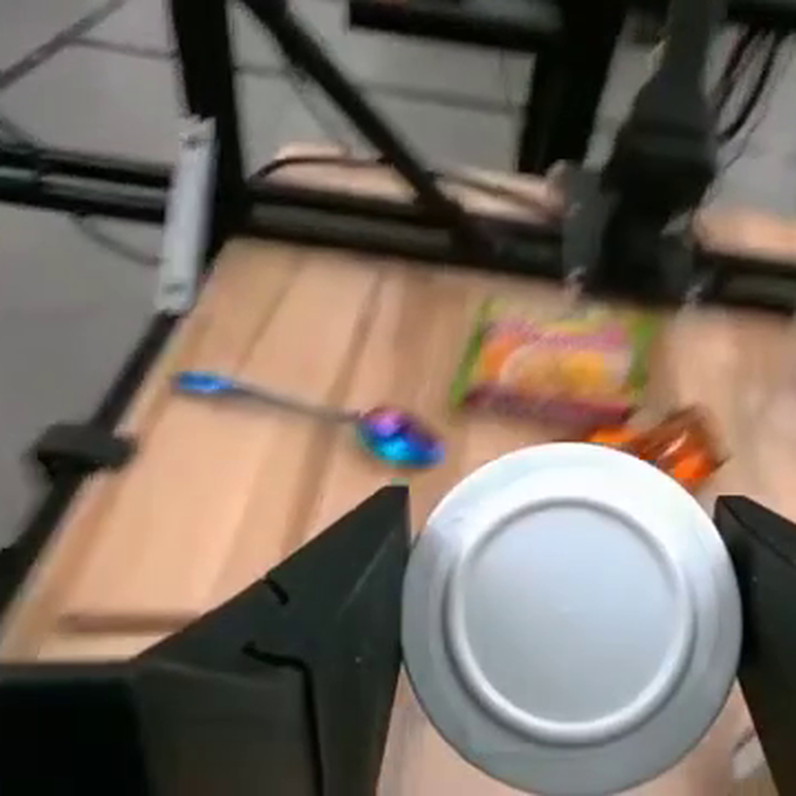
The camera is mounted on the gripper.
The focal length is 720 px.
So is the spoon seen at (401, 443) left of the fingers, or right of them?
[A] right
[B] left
B
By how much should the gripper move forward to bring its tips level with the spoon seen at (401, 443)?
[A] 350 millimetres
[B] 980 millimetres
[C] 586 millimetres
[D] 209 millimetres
A
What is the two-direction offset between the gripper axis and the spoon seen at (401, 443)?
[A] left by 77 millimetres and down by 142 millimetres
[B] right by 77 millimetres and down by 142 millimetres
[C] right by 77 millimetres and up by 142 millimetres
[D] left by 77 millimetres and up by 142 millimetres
A
